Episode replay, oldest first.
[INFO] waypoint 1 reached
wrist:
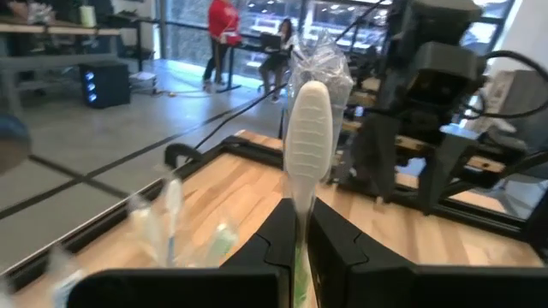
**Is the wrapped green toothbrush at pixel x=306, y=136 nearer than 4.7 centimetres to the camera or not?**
nope

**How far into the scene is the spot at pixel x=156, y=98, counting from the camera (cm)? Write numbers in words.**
four hundred centimetres

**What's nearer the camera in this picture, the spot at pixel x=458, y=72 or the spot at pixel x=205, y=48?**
the spot at pixel x=458, y=72

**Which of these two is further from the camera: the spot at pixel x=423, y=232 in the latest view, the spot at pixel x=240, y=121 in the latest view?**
the spot at pixel x=240, y=121 in the latest view

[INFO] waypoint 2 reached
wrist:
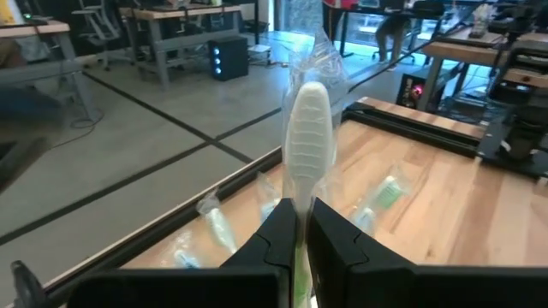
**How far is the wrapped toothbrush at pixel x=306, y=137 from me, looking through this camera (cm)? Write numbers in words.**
nine centimetres

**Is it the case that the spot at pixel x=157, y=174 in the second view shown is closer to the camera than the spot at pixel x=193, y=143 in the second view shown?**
yep

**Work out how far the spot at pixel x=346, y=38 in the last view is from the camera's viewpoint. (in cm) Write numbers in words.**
four hundred sixty-four centimetres

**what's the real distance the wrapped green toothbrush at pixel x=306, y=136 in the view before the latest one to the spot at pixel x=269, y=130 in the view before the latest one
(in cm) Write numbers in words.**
three hundred twenty-four centimetres

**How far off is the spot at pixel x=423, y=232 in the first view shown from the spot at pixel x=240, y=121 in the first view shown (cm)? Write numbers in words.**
three hundred seven centimetres

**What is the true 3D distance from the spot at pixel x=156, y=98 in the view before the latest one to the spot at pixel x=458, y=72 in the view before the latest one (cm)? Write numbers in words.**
four hundred twenty-eight centimetres

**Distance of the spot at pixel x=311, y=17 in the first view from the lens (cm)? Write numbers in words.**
four hundred twenty-four centimetres

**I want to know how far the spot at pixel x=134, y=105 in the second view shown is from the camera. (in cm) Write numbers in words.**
three hundred seven centimetres

